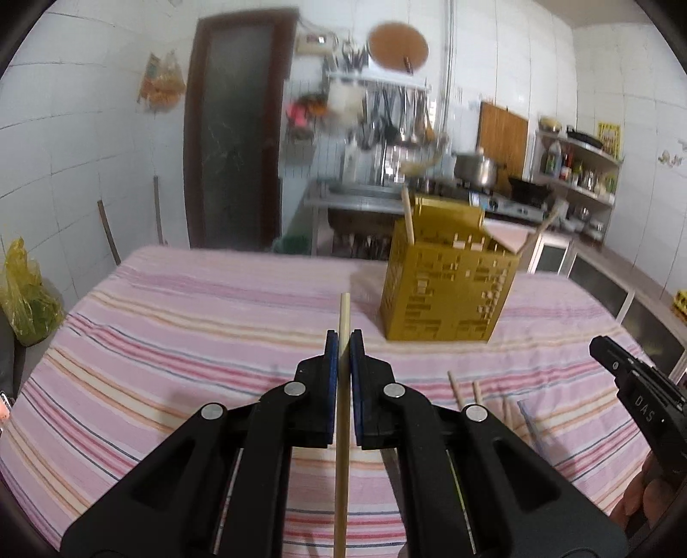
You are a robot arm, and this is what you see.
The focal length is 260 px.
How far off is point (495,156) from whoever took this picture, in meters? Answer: It's about 1.443 meters away.
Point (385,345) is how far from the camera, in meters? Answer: Looks like 0.310 meters.
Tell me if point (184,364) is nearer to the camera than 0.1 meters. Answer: Nope.
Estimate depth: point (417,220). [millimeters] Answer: About 327 millimeters.
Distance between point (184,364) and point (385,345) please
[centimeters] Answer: roughly 23.3 centimeters
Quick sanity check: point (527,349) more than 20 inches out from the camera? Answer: Nope.
